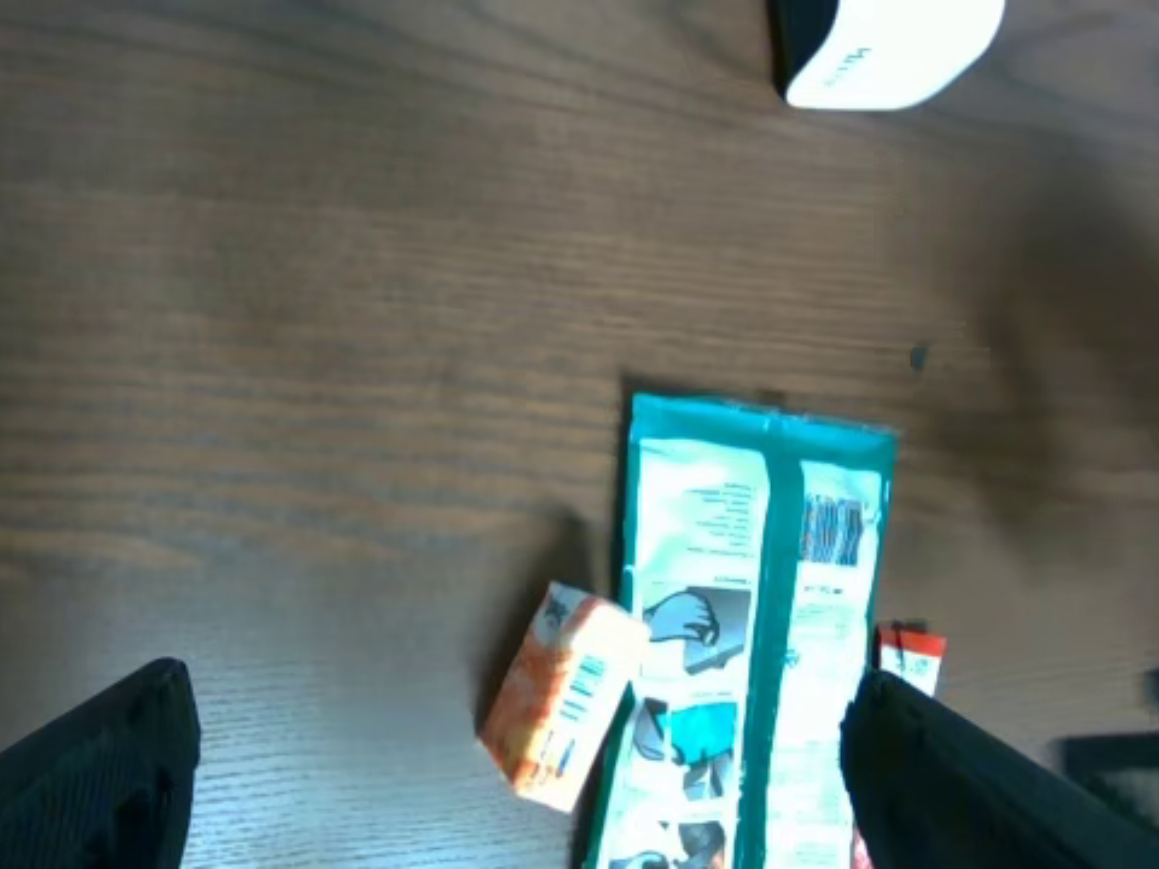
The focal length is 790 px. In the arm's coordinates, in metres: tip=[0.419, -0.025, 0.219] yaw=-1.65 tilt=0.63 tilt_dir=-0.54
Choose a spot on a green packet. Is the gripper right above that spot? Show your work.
Green packet: pixel (759, 483)
Spot straight below the gripper: (353, 572)
Gap right in the image ≈ 0.170 m
Gap up in the image ≈ 0.038 m
Image right, in the arm's axes = (cos(yaw), sin(yaw)) = (cos(-1.65), sin(-1.65)) = (-0.079, -0.997)
Image up, in the arm's axes = (-sin(yaw), cos(yaw)) = (0.997, -0.079)
Move = gap right × image right + gap up × image up = 0.170 × (-0.079, -0.997) + 0.038 × (0.997, -0.079) = (0.024, -0.172) m
Target = tip + move = (0.419, -0.025) + (0.024, -0.172) = (0.443, -0.197) m
Length of the move = √(0.024² + (-0.172)²) = 0.174 m
Lined up (within 0.02 m)? 0.174 ≥ 0.02, so no
